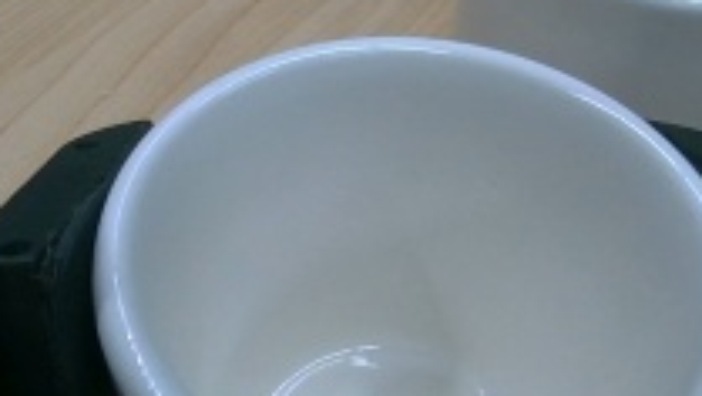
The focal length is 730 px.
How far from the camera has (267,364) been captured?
0.111 metres

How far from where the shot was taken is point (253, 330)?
106 mm

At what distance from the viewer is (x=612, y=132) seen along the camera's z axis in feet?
0.286

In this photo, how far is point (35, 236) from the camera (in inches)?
2.89

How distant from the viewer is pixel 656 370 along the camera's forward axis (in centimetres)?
8.2

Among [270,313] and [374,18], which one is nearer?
[270,313]

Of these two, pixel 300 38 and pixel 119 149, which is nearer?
pixel 119 149

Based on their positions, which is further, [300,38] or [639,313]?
[300,38]

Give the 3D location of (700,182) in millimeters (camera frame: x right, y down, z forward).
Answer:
(39, -2, 82)

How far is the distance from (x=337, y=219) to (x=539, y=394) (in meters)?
0.038

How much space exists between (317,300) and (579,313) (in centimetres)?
3.8

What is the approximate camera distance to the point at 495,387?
0.112 m

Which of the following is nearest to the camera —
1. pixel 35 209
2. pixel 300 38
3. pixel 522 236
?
pixel 35 209

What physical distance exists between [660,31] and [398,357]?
2.52 inches

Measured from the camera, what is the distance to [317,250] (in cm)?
10.5

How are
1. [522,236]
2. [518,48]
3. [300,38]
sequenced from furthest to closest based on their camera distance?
[300,38]
[518,48]
[522,236]

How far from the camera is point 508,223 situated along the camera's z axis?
3.94 inches

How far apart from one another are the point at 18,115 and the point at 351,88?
0.121 metres

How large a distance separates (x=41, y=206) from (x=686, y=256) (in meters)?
0.071

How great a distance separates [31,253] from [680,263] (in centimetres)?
6.9

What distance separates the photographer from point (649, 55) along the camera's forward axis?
0.110m

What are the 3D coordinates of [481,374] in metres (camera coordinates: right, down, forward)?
(0.020, 0.027, 0.113)

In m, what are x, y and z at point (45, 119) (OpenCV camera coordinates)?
(-0.076, -0.020, 0.182)
